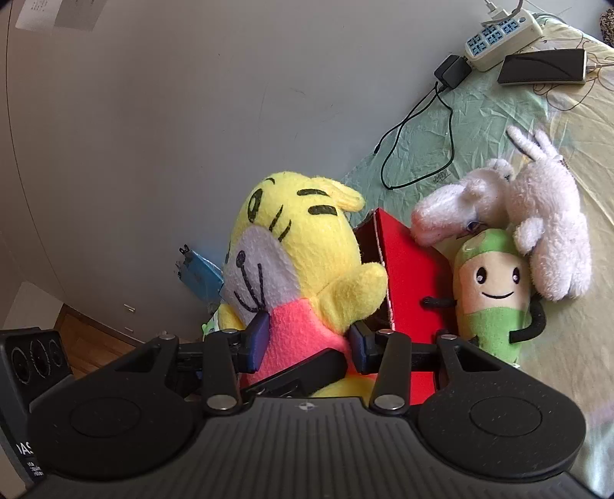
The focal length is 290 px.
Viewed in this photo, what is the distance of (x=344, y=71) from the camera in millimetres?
518

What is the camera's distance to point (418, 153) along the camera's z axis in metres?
0.482

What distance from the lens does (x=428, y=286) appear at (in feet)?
0.845

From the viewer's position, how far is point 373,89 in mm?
539

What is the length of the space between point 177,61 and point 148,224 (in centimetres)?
64.0

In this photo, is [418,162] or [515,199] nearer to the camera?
[515,199]

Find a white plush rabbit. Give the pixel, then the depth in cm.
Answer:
(545,219), 17.1 cm

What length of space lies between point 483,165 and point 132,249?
1283 mm

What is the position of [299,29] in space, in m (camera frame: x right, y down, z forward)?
(-0.018, -0.442, 0.452)

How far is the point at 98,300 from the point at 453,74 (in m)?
2.311

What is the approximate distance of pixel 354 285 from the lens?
123 millimetres

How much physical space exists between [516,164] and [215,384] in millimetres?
383

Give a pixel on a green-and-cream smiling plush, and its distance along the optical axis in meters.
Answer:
(491, 292), 0.195 meters

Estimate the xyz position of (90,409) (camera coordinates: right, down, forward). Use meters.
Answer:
(-0.049, 0.036, 0.042)

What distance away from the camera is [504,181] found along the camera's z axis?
0.242 m

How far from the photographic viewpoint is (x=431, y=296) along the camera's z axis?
253 millimetres

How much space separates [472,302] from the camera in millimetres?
205

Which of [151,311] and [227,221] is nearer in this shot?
[227,221]

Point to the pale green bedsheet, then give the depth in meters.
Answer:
(480, 123), 0.358 meters

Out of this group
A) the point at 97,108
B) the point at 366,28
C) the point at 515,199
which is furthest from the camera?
the point at 97,108
